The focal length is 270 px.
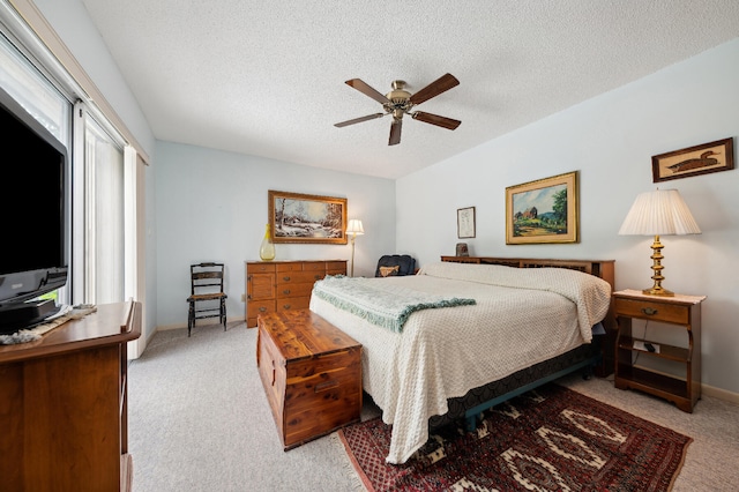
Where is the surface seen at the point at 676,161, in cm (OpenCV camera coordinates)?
(246, -68, 220)

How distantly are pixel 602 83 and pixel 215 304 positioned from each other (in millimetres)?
5137

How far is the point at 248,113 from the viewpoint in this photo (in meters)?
2.94

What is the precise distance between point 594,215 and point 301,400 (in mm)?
3084

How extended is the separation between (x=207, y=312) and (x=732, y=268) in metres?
5.39

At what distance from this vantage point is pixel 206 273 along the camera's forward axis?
12.4 feet

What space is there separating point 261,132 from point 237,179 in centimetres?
109

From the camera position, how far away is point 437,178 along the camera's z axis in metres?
4.63

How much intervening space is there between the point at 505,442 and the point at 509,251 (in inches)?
95.8

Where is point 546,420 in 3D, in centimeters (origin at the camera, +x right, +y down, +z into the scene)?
(112, 111, 174)

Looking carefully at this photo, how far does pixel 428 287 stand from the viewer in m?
2.64

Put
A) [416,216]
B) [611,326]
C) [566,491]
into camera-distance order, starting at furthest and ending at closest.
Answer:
[416,216], [611,326], [566,491]

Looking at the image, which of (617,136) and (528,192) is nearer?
(617,136)

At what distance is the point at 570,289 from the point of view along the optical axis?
2.14m

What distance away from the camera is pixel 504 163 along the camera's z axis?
355 cm

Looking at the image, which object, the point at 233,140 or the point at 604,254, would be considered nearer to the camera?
the point at 604,254

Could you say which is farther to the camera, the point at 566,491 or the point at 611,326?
the point at 611,326

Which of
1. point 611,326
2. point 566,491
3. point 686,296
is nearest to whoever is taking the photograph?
point 566,491

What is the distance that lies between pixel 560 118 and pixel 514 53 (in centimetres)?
131

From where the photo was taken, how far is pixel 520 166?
3.36 meters

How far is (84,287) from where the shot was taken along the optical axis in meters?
2.05

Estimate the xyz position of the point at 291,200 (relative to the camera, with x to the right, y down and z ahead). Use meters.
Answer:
(-1.29, -0.76, 4.54)

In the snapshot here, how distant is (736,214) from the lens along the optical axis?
1956 millimetres
